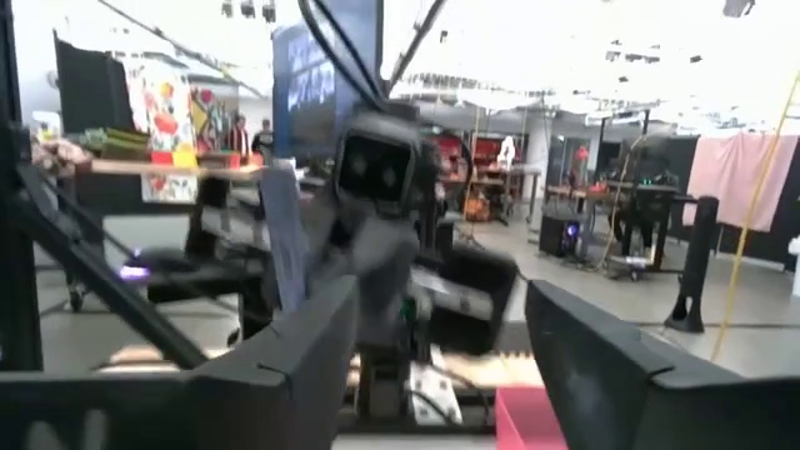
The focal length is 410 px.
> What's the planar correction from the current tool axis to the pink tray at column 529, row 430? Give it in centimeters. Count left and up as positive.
-11.9, -28.8
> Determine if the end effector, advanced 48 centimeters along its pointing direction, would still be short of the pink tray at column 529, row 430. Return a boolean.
False
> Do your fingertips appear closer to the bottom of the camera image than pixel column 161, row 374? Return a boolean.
False
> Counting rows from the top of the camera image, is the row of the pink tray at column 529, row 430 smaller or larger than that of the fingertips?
Larger
